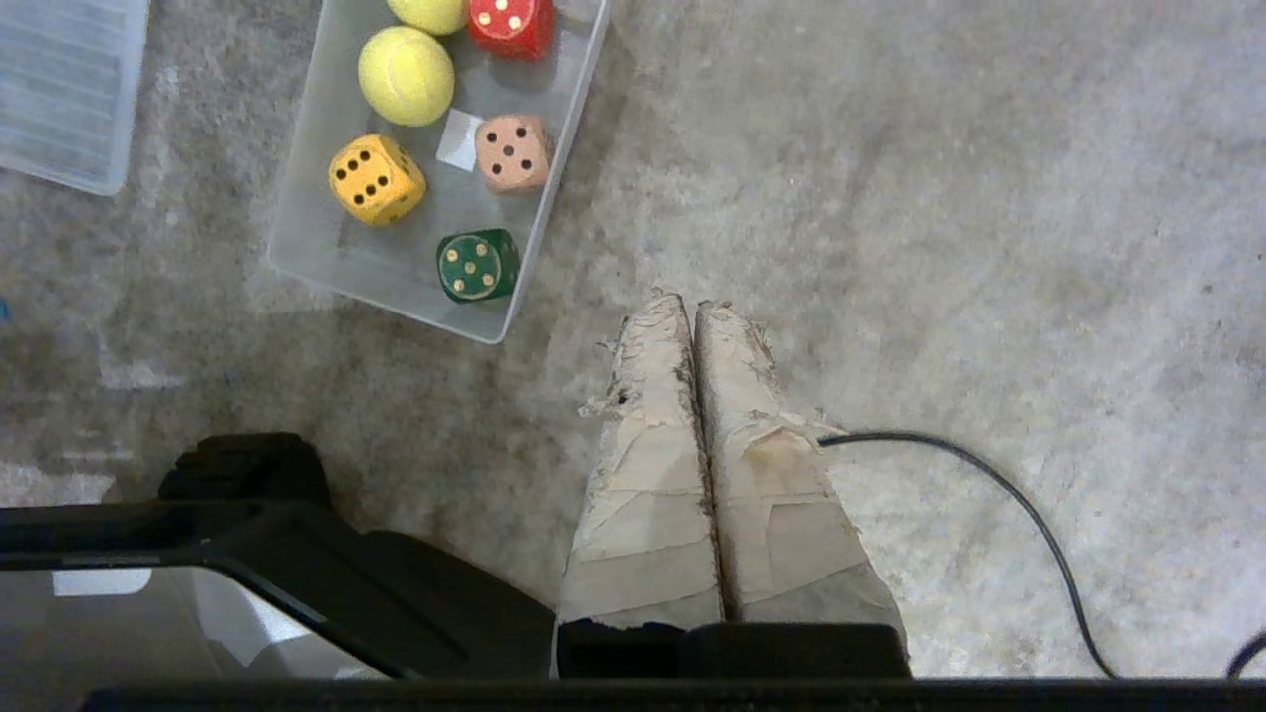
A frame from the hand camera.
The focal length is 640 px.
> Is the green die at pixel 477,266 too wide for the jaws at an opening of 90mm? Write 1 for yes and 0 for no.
0
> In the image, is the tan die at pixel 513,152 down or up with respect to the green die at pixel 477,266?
up
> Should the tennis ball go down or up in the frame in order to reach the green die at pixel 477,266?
down
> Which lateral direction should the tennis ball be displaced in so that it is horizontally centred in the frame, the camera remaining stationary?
right
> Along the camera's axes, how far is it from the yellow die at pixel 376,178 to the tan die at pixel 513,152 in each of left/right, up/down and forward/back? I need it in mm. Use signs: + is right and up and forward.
[99, 18, -1]
